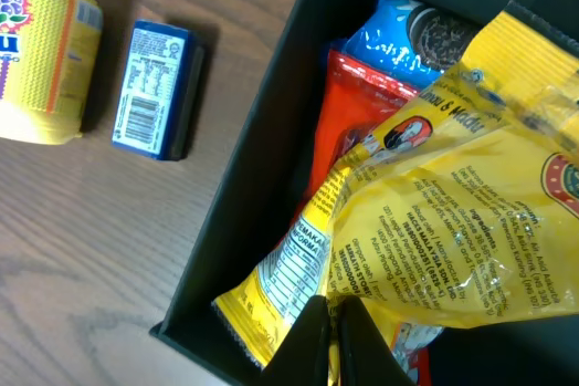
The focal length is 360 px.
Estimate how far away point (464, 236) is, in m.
0.097
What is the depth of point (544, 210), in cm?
9.9
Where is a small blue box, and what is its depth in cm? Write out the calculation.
Position in the image: (166, 53)
Edge pixels: (144, 155), (171, 26)
Apparent span = sqrt((171 - 144)^2 + (155 - 26)^2) = 132 px
Real span ≈ 7.5 cm
Depth = focal length * real span / apparent span = 360 * 7.5 / 132 = 20.5 cm
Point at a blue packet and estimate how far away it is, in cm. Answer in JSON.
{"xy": [411, 41], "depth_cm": 15.0}
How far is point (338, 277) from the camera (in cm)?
9.2
